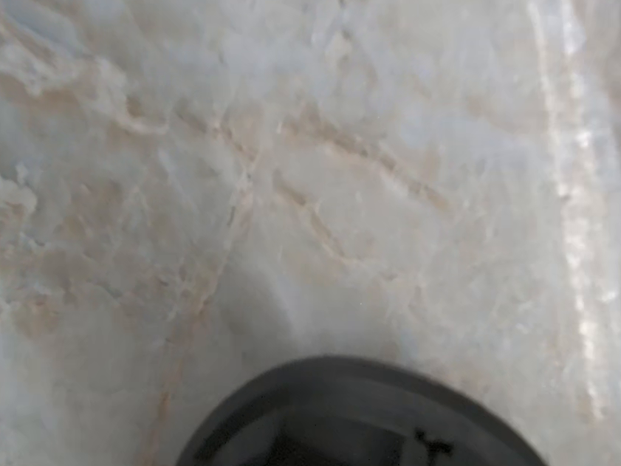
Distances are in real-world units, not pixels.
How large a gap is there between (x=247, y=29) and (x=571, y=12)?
52 mm

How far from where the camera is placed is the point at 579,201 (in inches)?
3.35

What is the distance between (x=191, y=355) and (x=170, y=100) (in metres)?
0.045

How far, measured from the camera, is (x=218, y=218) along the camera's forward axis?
9.3 cm

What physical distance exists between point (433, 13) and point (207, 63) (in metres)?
0.039

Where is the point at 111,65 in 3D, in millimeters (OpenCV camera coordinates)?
(-37, -28, 93)

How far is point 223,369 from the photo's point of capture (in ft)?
0.312

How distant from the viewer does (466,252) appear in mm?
88

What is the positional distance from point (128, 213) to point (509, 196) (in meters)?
0.069

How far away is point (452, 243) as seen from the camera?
8.8 centimetres

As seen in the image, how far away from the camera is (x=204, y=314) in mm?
95

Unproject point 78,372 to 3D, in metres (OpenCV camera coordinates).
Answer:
(-0.048, 0.027, 0.099)

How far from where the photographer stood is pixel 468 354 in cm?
8.9

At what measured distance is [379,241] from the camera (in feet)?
0.293

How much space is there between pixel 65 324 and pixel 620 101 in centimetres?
10.7

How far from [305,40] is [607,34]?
0.048 meters

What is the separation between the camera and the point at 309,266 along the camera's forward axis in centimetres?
9.1

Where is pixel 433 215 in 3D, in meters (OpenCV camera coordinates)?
(0.021, -0.002, 0.088)
